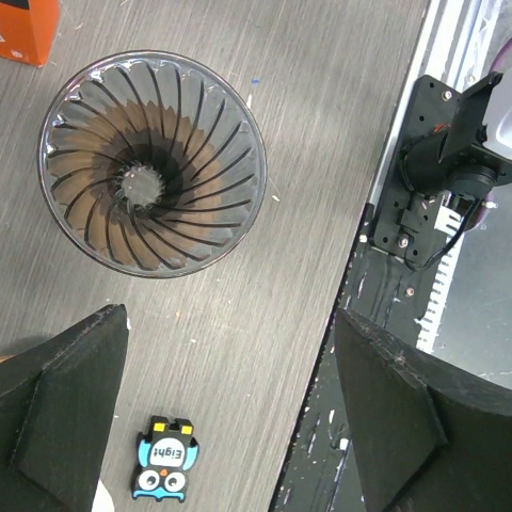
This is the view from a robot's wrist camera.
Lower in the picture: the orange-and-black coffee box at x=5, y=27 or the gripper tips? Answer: the gripper tips
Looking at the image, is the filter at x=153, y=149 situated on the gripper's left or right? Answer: left
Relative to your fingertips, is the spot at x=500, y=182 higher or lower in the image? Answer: higher
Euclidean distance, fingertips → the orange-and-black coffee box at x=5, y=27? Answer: approx. 30.6 centimeters
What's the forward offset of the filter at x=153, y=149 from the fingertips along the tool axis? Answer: approx. 14.8 centimeters
